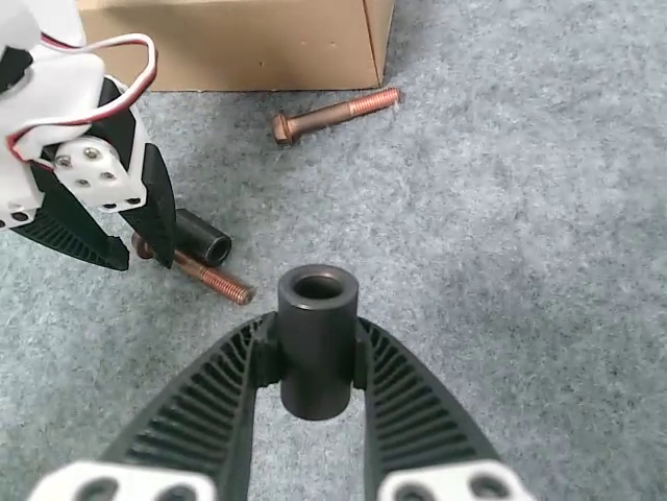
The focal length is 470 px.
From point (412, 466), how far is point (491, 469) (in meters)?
0.013

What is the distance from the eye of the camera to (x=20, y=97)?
0.160 m

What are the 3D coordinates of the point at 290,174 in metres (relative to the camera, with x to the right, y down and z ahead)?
(-0.022, -0.039, 0.268)

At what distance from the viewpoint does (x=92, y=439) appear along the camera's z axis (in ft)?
0.761

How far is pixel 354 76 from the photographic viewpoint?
0.268 m

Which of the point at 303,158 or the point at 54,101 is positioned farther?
the point at 303,158

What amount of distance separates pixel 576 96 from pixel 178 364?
0.248 meters

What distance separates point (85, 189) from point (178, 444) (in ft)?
0.437

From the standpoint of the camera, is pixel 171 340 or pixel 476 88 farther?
pixel 476 88

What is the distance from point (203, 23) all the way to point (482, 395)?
0.226 meters

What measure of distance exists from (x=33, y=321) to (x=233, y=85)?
17.8 cm

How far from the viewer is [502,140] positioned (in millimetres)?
249

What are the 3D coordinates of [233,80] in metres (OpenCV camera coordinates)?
(-0.057, -0.099, 0.287)

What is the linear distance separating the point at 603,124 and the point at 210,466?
0.247 meters

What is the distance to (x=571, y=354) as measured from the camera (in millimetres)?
204

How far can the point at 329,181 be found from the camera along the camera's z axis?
0.261m

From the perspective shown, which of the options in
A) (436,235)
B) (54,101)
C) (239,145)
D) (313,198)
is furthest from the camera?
(239,145)

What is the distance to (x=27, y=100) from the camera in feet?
0.524

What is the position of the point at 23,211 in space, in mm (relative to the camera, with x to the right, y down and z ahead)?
(-117, -13, 183)

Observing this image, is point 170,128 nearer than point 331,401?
No

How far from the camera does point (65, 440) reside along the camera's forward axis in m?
0.234

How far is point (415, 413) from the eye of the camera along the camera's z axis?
9.3cm

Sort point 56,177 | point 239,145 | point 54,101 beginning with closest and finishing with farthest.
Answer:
point 54,101, point 56,177, point 239,145
